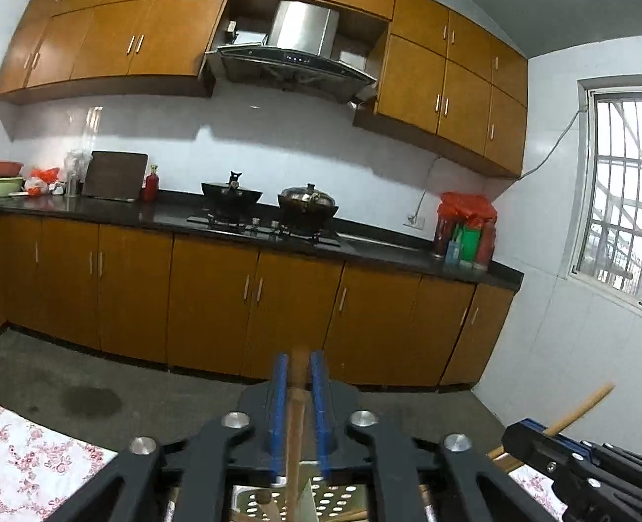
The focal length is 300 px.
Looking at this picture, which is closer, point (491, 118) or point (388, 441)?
point (388, 441)

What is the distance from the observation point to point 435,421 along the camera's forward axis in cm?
143.4

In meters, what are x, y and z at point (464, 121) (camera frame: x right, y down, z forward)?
(0.873, -0.851, 1.556)

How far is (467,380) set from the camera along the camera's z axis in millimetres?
1769

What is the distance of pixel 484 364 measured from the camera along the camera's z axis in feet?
5.787

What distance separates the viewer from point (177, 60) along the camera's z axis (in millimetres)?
1174

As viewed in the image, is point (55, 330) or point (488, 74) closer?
point (55, 330)

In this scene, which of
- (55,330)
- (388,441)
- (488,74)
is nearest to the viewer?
(388,441)

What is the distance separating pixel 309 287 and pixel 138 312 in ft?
2.733

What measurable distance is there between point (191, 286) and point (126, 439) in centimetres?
73.5

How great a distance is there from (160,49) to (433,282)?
74.46 inches

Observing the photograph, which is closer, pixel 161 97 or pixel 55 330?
pixel 55 330

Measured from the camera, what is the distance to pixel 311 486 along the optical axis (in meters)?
0.218

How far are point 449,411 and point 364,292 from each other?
943mm

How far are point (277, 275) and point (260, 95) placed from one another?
1151 millimetres

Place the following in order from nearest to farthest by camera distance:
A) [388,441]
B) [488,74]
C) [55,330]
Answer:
[388,441] < [55,330] < [488,74]

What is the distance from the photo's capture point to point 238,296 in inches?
52.31

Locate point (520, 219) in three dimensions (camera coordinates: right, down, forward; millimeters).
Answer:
(1343, -304, 1714)

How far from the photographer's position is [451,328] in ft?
5.283

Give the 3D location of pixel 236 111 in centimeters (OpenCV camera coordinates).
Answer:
(-49.6, -92.4, 165.4)

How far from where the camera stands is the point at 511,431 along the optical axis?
122 mm

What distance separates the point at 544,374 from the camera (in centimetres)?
129.4

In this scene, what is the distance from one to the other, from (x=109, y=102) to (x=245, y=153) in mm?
1049
